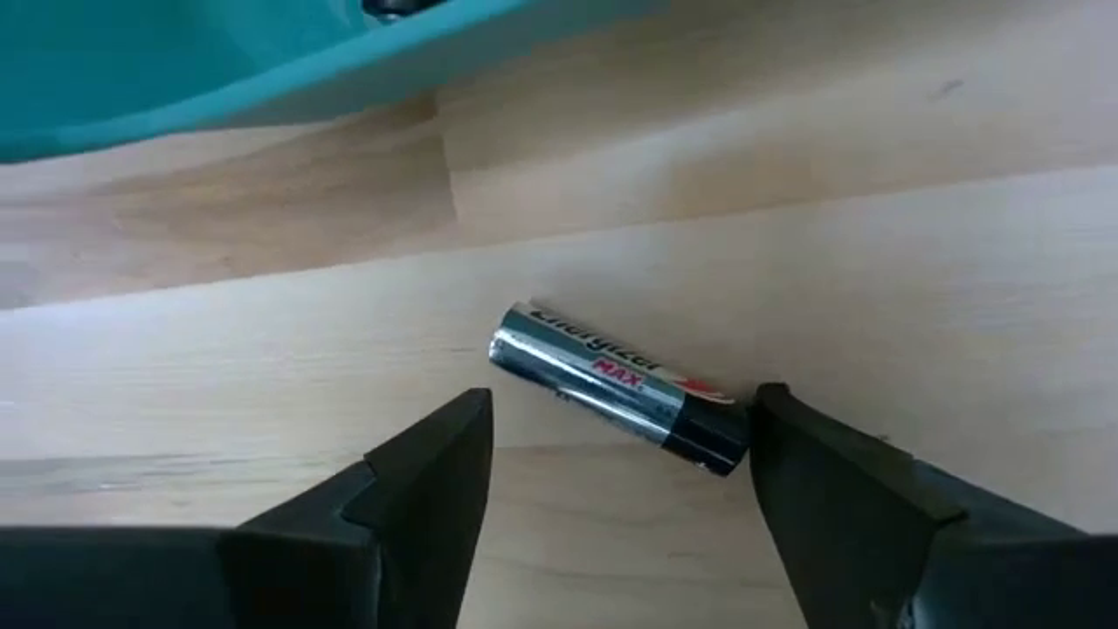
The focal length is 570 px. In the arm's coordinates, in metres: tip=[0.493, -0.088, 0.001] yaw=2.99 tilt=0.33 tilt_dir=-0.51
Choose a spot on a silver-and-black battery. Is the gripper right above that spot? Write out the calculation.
Silver-and-black battery: at (615, 388)
Where the gripper would land: (619, 414)
Error right in the image ~ 0.001 m
Error up in the image ~ 0.010 m
Image right, in the arm's axes = (cos(yaw), sin(yaw)) = (cos(2.99), sin(2.99)) = (-0.989, 0.151)
Image up, in the arm's axes = (-sin(yaw), cos(yaw)) = (-0.151, -0.989)
Move = error right * image right + error up * image up = 0.001 * (-0.989, 0.151) + 0.010 * (-0.151, -0.989) = (-0.002, -0.010) m
Goal = tip + move = (0.493, -0.088) + (-0.002, -0.010) = (0.491, -0.098) m
Distance to move = sqrt((-0.002)**2 + (-0.010)**2) = 0.010 m
Lined up (within 0.02 m)? 0.010 < 0.02, so yes
